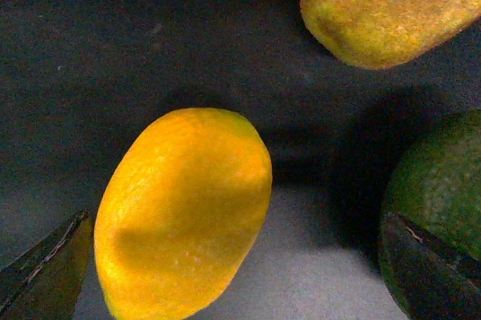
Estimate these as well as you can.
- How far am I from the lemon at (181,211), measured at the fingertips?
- around 17 mm
